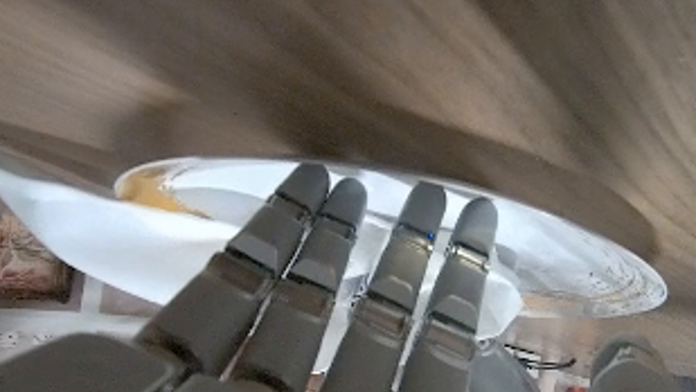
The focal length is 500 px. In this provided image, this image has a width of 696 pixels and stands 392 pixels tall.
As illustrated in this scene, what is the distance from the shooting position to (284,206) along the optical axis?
147 mm

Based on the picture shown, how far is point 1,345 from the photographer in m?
0.525

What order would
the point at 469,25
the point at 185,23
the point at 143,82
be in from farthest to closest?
the point at 143,82, the point at 185,23, the point at 469,25

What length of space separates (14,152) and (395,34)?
0.819 ft

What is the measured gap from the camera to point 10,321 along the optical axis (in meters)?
0.533

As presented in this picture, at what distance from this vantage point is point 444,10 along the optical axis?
96mm

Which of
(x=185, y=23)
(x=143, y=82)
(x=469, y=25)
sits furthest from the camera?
(x=143, y=82)

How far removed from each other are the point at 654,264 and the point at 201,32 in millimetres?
204

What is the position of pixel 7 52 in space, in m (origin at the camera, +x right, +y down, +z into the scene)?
(-0.096, -0.036, 0.164)

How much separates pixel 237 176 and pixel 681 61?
153 mm

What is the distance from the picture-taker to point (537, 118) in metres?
0.122

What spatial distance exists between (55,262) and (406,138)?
530mm

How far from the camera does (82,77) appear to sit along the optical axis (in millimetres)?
167

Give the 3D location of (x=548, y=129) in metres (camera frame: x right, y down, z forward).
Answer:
(0.051, -0.015, 0.126)

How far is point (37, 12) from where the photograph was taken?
0.448ft

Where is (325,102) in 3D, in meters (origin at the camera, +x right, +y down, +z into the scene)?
(-0.005, -0.022, 0.142)

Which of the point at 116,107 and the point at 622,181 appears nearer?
the point at 622,181

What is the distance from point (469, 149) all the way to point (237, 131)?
3.09 inches

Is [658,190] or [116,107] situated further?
[116,107]

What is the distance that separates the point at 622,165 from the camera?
135 millimetres

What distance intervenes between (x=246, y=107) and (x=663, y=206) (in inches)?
5.22

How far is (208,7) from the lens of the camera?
0.115 meters
